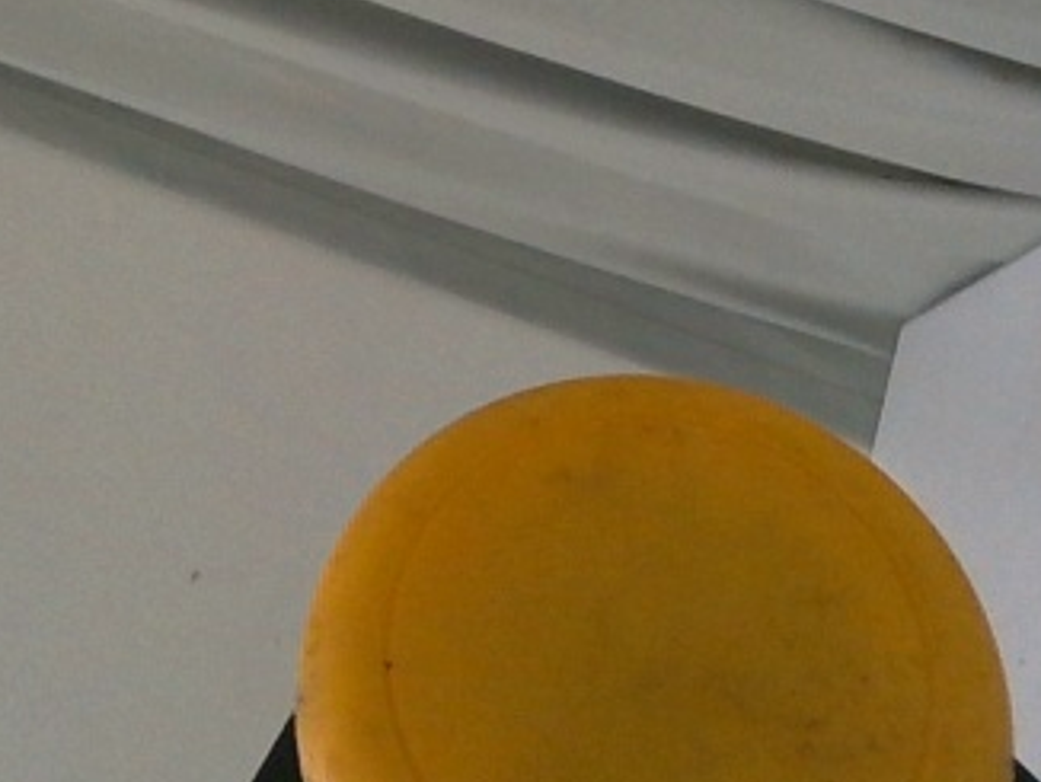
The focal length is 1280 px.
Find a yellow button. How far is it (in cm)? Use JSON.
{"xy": [653, 726], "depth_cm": 6.4}
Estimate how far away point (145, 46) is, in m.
0.740
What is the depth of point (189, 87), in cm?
77.9
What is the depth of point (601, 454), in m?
0.071
